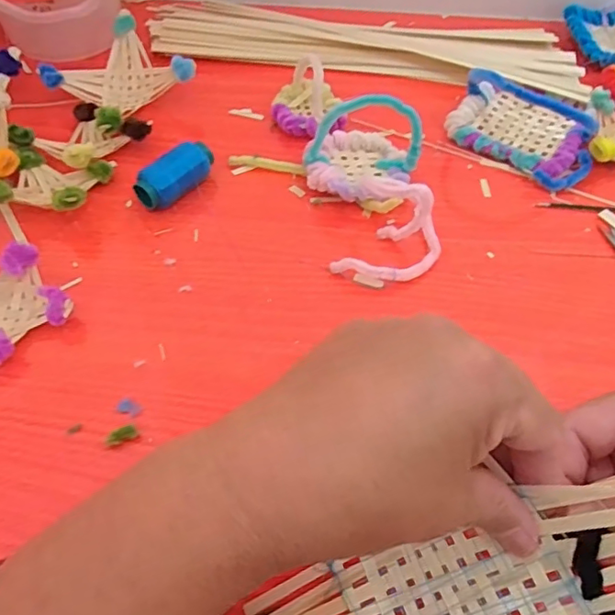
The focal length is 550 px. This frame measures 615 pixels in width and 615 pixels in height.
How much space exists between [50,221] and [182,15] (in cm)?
24.5

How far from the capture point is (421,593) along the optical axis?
220 millimetres

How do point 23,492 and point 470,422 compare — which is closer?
point 470,422

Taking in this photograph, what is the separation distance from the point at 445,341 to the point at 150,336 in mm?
185

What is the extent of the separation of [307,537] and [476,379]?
0.07 meters

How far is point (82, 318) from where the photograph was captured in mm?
305

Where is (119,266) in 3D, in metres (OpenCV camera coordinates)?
(-0.113, -0.025, 0.327)

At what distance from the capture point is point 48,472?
25.5cm

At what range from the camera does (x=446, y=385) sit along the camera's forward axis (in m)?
0.16

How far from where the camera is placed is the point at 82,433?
267mm

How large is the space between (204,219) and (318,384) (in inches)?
8.28

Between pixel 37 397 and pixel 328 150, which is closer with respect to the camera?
pixel 37 397

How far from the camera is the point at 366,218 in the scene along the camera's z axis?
0.36 metres

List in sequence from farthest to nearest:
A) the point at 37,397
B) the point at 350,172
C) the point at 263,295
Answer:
the point at 350,172 → the point at 263,295 → the point at 37,397

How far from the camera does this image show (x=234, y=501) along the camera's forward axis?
151 mm

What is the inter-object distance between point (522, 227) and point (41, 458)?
310 mm

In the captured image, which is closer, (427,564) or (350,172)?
(427,564)

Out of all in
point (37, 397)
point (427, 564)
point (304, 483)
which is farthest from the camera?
point (37, 397)

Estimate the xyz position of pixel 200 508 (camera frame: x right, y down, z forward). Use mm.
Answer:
(-29, 56, 150)

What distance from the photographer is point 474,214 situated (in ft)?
1.18

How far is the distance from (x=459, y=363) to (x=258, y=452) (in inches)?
2.55

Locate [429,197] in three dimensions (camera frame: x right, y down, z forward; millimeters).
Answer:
(69, -63, 311)

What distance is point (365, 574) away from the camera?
0.22 meters
